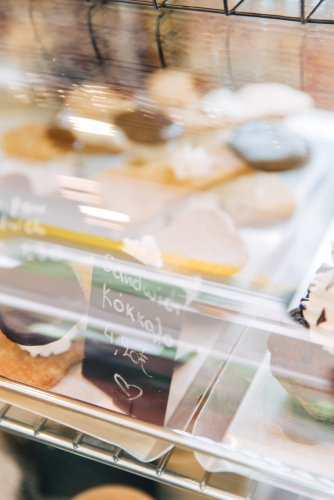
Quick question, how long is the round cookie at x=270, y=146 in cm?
8.3 cm

